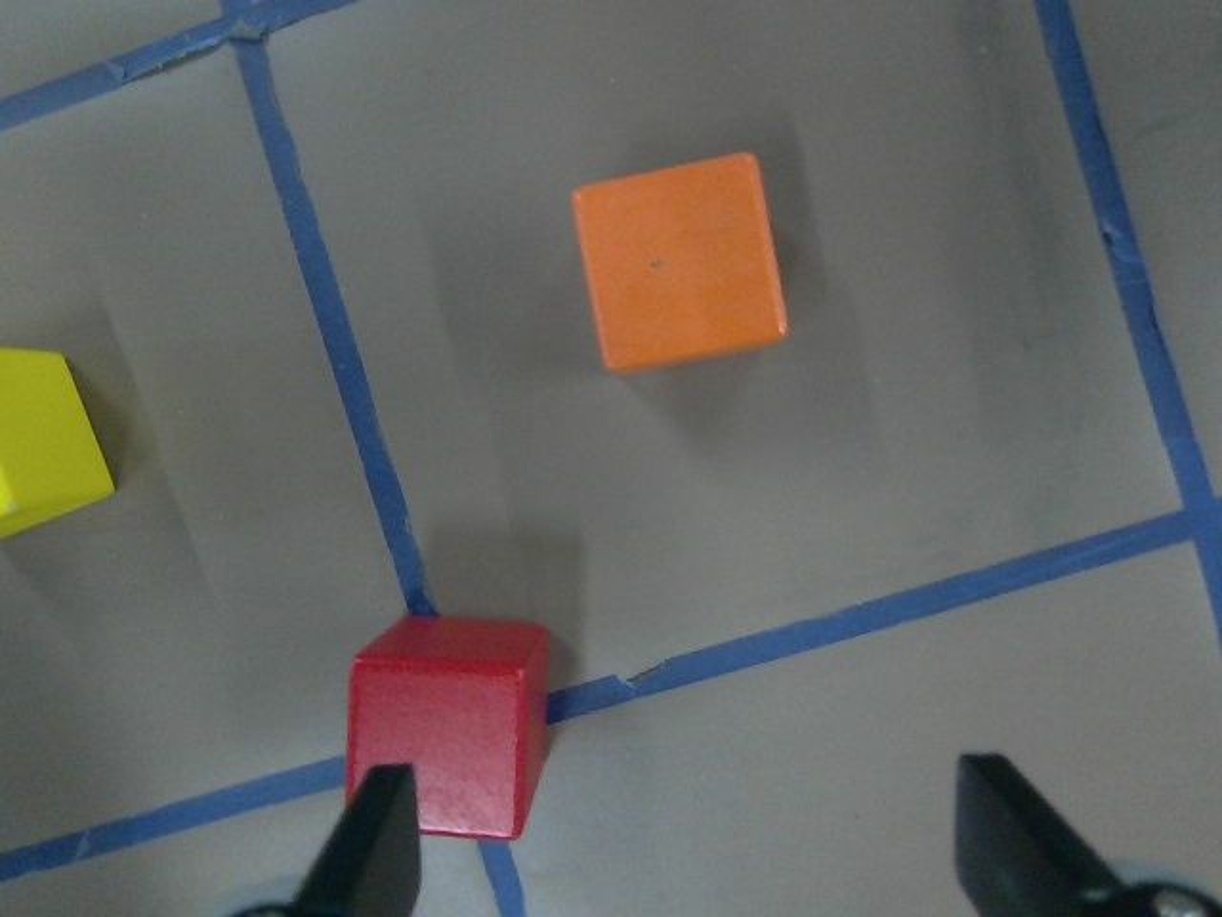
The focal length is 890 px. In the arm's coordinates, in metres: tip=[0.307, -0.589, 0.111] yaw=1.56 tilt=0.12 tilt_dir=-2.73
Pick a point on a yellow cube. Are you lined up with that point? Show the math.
Yellow cube: pixel (52, 467)
Spot straight below the gripper: (675, 643)
Gap right in the image ≈ -0.185 m
Gap up in the image ≈ 0.060 m
Image right, in the arm's axes = (cos(yaw), sin(yaw)) = (cos(1.56), sin(1.56)) = (0.011, 1.000)
Image up, in the arm's axes = (-sin(yaw), cos(yaw)) = (-1.000, 0.011)
Move = gap right × image right + gap up × image up = -0.185 × (0.011, 1.000) + 0.060 × (-1.000, 0.011) = (-0.062, -0.184) m
Target = tip + move = (0.307, -0.589) + (-0.062, -0.184) = (0.245, -0.773) m
Length of the move = √((-0.062)² + (-0.184)²) = 0.194 m
Lined up (within 0.02 m)? 0.194 ≥ 0.02, so no
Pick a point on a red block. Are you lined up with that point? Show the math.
Red block: pixel (447, 692)
Spot straight below the gripper: (675, 643)
Gap right in the image ≈ -0.062 m
Gap up in the image ≈ -0.004 m
Image right, in the arm's axes = (cos(yaw), sin(yaw)) = (cos(1.56), sin(1.56)) = (0.011, 1.000)
Image up, in the arm's axes = (-sin(yaw), cos(yaw)) = (-1.000, 0.011)
Move = gap right × image right + gap up × image up = -0.062 × (0.011, 1.000) + (-0.004) × (-1.000, 0.011) = (0.003, -0.062) m
Target = tip + move = (0.307, -0.589) + (0.003, -0.062) = (0.310, -0.651) m
Length of the move = √(0.003² + (-0.062)²) = 0.062 m
Lined up (within 0.02 m)? 0.062 ≥ 0.02, so no
